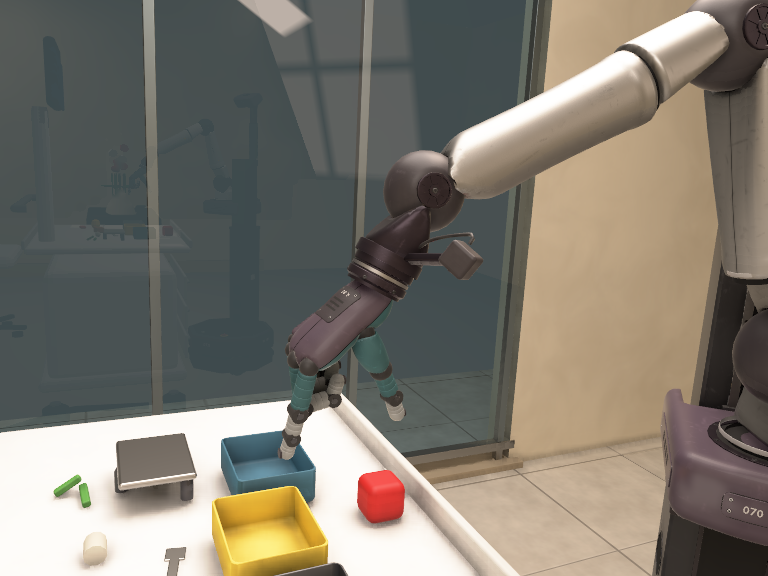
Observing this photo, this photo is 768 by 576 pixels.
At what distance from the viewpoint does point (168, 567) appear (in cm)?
73.4

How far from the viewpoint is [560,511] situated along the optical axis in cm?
255.2

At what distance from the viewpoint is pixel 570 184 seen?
9.028 feet

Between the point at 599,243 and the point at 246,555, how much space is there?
2.480m

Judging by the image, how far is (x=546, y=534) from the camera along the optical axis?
7.832ft

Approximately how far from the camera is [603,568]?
2.201m

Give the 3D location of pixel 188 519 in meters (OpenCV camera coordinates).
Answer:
(-0.260, 0.308, 0.836)

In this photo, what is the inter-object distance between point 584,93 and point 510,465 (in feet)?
8.300

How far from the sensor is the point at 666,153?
9.647 ft

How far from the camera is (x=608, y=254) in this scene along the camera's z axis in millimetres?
2922

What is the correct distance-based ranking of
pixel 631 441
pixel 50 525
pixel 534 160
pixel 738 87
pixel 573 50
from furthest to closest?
pixel 631 441 → pixel 573 50 → pixel 50 525 → pixel 738 87 → pixel 534 160

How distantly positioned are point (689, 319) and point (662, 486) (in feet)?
2.968

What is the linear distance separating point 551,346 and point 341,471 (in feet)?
6.844

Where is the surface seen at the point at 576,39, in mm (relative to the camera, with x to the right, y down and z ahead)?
(799, -1032, 2613)

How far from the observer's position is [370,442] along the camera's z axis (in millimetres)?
1058

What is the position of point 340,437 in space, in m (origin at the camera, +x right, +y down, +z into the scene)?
(-0.076, 0.262, 1.104)

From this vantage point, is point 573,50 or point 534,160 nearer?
point 534,160

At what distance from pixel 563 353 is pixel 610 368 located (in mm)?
318

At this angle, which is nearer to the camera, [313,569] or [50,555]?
[313,569]

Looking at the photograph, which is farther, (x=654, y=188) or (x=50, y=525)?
(x=654, y=188)

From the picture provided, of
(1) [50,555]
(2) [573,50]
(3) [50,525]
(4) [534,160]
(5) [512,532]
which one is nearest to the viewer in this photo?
(4) [534,160]

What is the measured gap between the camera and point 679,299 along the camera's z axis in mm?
3174

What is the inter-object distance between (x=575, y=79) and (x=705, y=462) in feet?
1.399
